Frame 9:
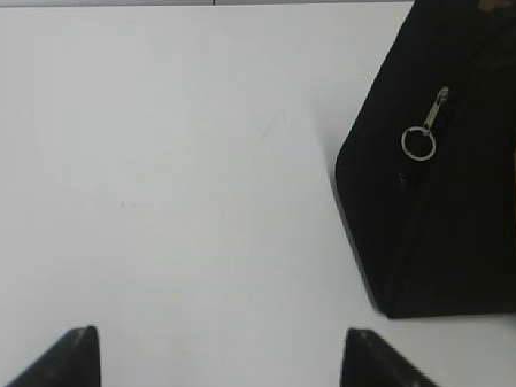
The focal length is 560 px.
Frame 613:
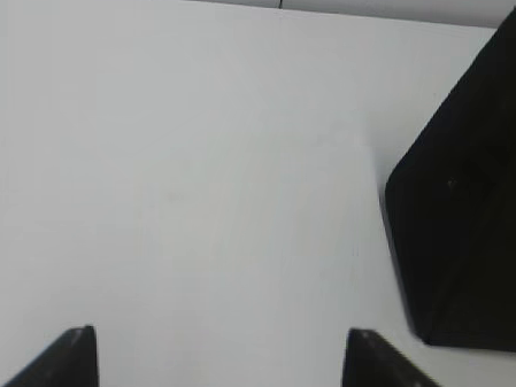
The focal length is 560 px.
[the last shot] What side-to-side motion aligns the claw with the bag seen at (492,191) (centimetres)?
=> 16.0 centimeters right.
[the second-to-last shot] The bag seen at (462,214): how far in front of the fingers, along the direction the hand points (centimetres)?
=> 21.9 centimeters.
